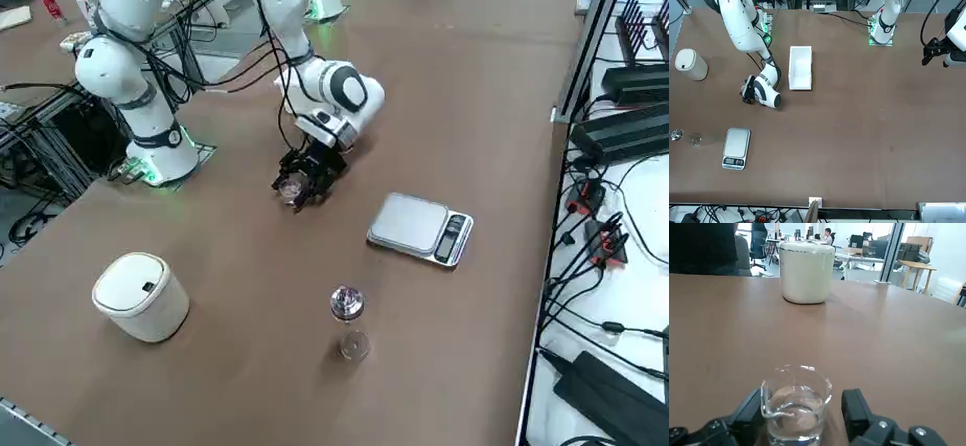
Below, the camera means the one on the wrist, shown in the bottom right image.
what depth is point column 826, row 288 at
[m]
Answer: 0.455 meters
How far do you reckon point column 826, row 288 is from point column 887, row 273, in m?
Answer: 0.565 meters
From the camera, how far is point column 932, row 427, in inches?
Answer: 6.9 inches
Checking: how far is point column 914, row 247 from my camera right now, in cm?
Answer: 284.3 centimeters
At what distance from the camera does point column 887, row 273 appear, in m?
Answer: 0.881 meters
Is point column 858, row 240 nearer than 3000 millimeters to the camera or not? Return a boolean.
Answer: True
